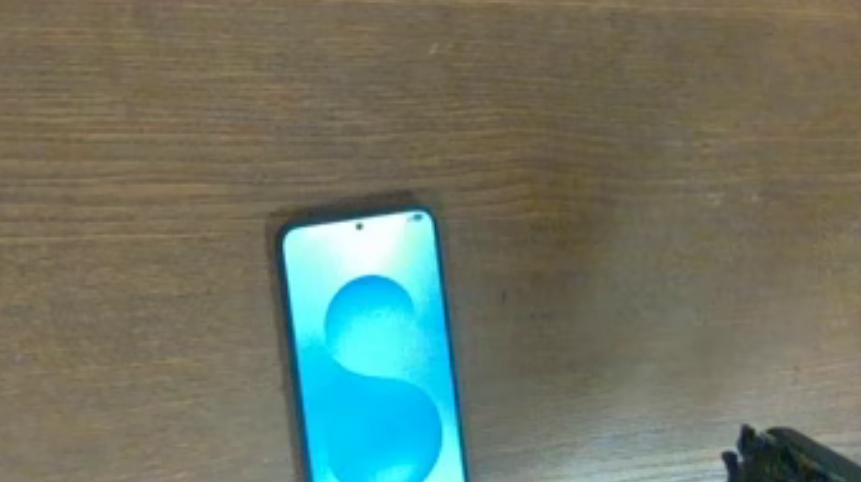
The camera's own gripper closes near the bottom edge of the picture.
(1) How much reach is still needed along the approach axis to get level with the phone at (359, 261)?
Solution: 9.7 inches.
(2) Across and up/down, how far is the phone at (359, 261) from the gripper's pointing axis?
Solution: Left 0.2 inches, down 5.0 inches.
